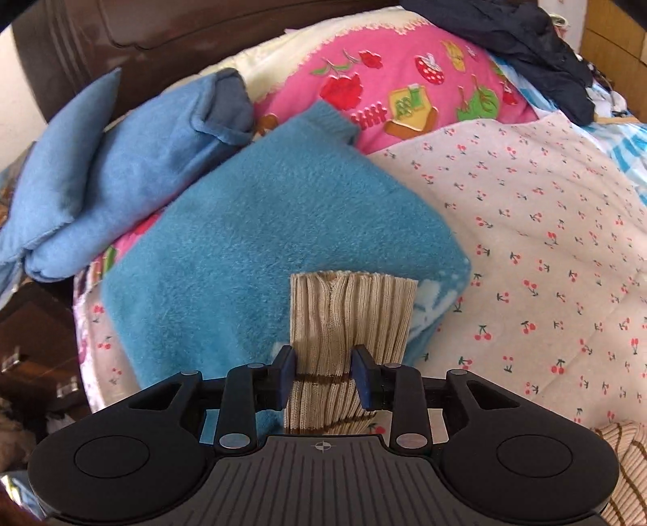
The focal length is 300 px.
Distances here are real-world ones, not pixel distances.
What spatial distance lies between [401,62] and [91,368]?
48.4cm

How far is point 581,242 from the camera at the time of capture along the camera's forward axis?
24.4 cm

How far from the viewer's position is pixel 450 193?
0.934 ft

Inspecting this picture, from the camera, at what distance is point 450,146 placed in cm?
32.6

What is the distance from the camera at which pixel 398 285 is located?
157mm

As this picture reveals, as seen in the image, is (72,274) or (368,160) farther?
(72,274)

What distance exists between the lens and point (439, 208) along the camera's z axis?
0.277m

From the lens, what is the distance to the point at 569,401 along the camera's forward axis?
17.0 cm

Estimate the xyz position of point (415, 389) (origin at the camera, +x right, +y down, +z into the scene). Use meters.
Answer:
(0.026, 0.031, 0.078)

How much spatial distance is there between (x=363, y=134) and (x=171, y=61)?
0.415m

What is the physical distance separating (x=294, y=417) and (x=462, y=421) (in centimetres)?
9.9

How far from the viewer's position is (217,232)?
201 millimetres

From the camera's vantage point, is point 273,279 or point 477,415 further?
point 273,279

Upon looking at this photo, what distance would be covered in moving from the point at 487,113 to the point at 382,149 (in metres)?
0.199

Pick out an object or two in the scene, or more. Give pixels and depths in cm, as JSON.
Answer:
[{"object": "blue fleece", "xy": [263, 227], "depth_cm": 20.2}, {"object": "ribbed cuff", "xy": [354, 314], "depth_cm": 14.7}]

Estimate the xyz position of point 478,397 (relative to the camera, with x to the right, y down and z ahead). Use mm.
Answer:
(44, 34, 74)

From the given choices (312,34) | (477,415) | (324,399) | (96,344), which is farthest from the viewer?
(312,34)

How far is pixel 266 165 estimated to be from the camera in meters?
0.232
